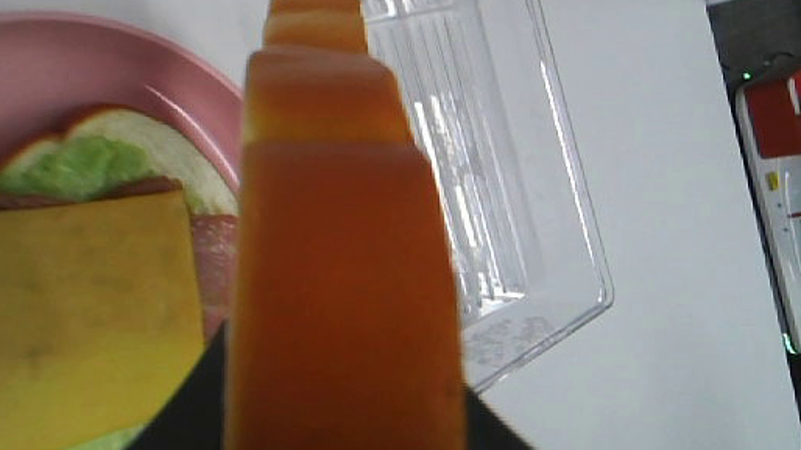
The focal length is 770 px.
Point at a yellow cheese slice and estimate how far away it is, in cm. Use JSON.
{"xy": [66, 305], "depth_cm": 25.3}
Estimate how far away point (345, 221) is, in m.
0.07
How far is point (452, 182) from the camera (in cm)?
41.8
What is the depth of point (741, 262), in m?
0.60
